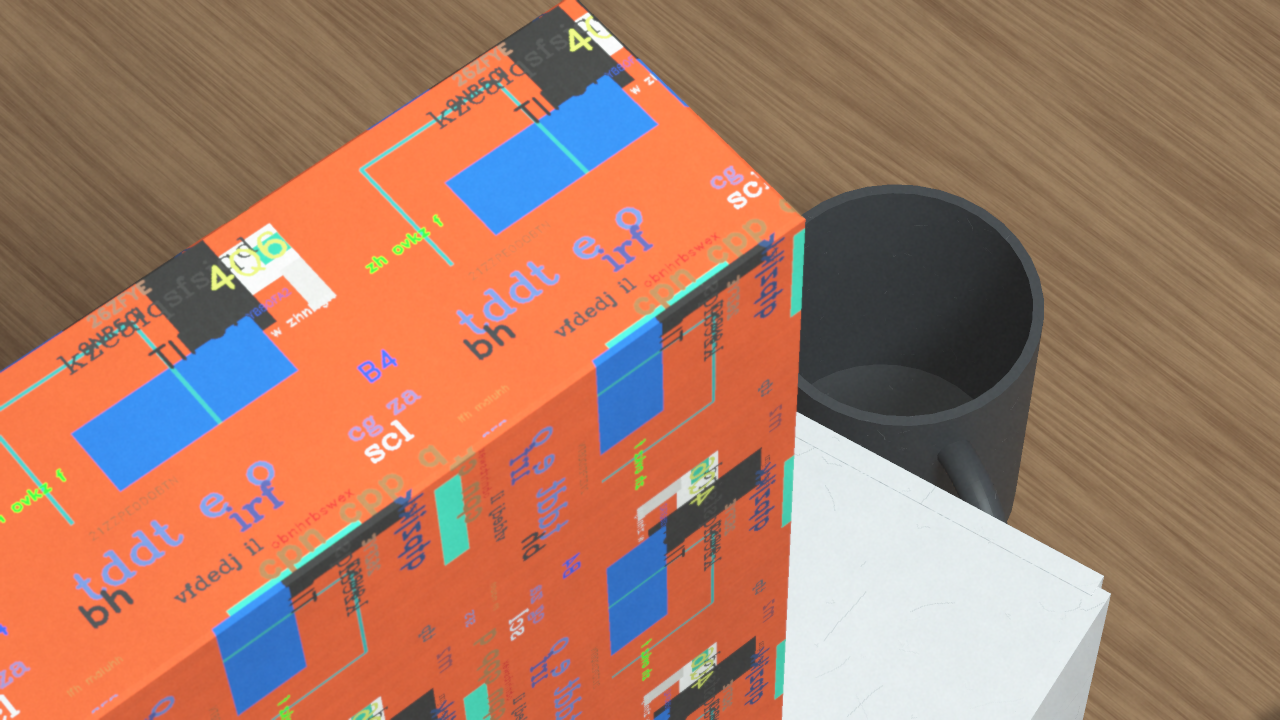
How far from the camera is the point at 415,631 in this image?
1.591ft

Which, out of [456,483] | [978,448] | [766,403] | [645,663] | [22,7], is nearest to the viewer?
[456,483]

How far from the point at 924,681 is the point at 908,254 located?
8.57 inches

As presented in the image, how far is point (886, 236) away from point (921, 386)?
0.071 m

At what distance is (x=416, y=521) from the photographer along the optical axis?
46.1cm

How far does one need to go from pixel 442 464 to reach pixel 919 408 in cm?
54.7

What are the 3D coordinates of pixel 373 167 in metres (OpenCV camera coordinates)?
(-0.039, -0.028, 0.483)

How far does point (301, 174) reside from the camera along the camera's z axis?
482 mm

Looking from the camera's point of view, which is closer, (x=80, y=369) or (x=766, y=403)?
(x=80, y=369)

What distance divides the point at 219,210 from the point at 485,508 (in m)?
0.581

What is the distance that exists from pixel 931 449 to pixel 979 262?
0.220 ft

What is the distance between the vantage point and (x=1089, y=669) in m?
0.795

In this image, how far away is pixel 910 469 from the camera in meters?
0.904

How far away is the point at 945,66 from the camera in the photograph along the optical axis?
1063mm

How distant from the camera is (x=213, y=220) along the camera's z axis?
1.037m

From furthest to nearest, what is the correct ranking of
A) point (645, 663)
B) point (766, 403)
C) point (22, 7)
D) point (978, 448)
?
point (22, 7)
point (978, 448)
point (645, 663)
point (766, 403)

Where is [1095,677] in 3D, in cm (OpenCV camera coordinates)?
(13.0, 9.1, 94.9)

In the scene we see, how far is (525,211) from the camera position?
47.8 centimetres

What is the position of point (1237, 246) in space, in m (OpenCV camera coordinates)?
(0.184, -0.035, 1.026)

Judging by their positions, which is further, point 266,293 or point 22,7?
point 22,7

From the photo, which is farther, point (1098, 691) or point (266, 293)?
point (1098, 691)

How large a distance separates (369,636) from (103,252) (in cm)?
57.4

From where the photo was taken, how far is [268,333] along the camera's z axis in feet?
1.535
